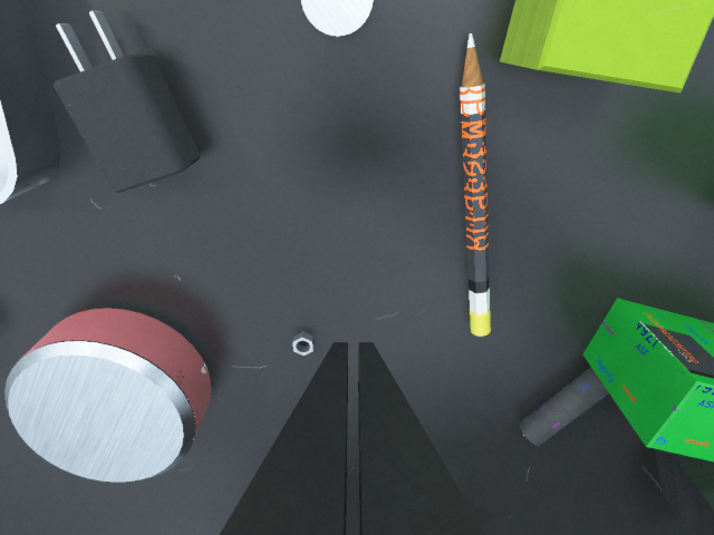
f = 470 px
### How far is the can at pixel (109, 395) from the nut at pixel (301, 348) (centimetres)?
8.6 centimetres

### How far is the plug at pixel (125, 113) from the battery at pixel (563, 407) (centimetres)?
23.3 centimetres

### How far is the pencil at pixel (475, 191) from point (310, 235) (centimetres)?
7.3 centimetres

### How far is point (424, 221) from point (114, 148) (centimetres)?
12.3 centimetres

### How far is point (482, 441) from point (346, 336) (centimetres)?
10.4 centimetres

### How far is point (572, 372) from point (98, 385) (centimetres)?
22.5 centimetres

